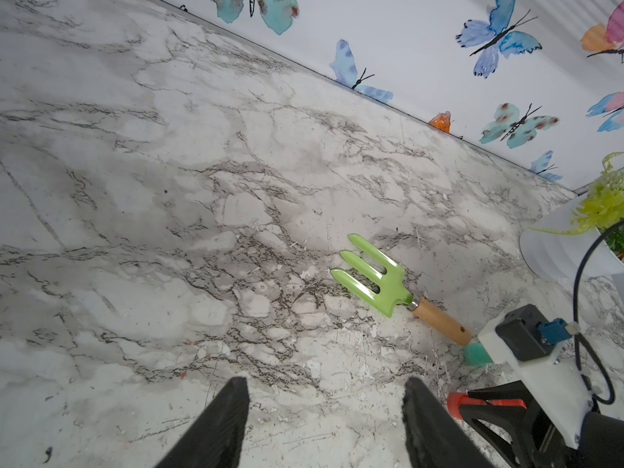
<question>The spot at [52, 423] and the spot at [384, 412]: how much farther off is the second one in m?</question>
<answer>Behind the spot at [52, 423], at a greater camera distance, sits the spot at [384, 412], by 0.086 m.</answer>
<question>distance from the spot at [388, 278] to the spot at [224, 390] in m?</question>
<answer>As the crow flies, the spot at [388, 278] to the spot at [224, 390] is 0.270 m.</answer>
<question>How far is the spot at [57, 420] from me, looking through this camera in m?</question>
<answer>From the lens, the spot at [57, 420] is about 0.187 m away.</answer>
